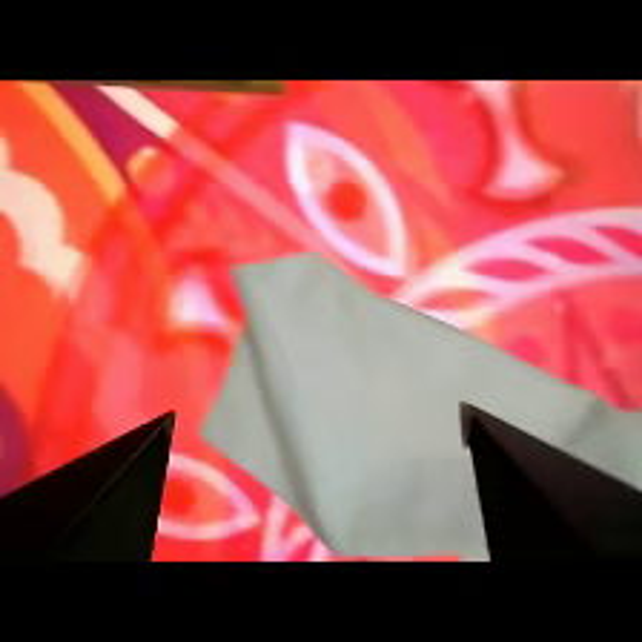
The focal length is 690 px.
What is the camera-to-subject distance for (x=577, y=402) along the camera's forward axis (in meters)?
0.34

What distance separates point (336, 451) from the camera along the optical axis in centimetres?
33.5

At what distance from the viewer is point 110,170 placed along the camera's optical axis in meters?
0.33

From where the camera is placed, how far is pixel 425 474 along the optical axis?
33.9 cm

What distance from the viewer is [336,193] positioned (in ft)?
1.07

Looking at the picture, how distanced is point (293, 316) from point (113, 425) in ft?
0.34

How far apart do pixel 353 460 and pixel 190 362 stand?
0.305 feet

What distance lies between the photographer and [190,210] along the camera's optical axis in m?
0.33

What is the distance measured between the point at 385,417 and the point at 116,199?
6.56 inches

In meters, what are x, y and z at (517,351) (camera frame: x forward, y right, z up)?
(0.335, 0.106, -0.009)

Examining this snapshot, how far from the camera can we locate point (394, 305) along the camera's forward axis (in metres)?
0.33

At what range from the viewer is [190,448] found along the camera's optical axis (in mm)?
342

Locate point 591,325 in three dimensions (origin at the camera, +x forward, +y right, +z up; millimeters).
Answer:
(334, 142, 3)

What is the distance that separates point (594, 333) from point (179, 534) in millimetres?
228

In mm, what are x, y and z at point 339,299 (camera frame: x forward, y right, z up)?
(332, 19, 16)

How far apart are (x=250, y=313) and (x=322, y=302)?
35mm

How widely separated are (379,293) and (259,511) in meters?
0.12

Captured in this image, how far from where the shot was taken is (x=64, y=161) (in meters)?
0.33
